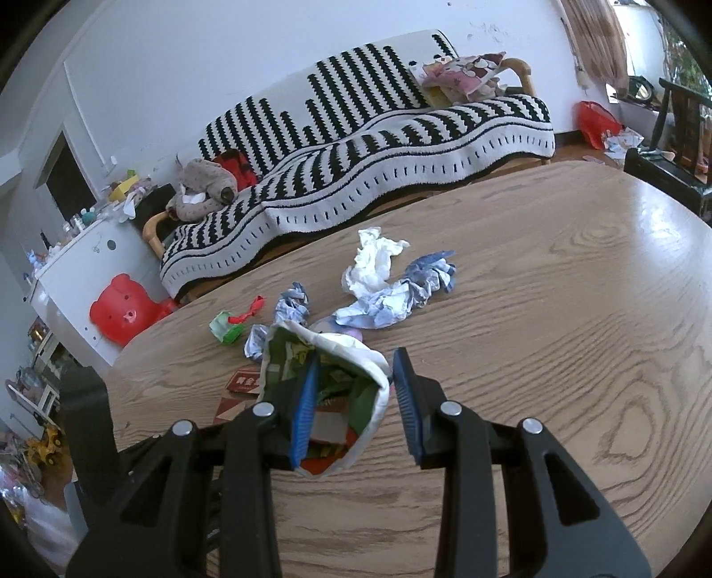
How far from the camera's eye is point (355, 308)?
20.7cm

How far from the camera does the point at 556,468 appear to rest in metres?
0.05

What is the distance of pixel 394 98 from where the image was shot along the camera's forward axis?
106.2 cm

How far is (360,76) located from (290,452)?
4.809 feet

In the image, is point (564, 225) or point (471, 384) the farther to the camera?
point (564, 225)

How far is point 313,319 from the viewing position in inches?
11.64

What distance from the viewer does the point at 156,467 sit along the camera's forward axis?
4.6 cm

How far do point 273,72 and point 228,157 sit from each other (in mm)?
546

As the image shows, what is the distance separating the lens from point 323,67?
102.6cm

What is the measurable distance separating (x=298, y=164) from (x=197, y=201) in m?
0.52

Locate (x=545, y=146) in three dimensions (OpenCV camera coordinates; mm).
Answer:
(676, -523, 703)

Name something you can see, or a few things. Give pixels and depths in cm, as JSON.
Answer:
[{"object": "patterned bag", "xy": [329, 378], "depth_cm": 11.5}]

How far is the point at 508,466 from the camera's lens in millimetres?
61

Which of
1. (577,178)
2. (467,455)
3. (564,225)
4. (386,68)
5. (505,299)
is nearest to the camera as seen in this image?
(467,455)

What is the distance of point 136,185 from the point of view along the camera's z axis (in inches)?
46.45

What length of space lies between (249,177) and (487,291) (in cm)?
125.3

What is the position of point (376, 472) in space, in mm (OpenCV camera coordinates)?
(12, 118, 151)

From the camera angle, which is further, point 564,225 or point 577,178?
point 577,178
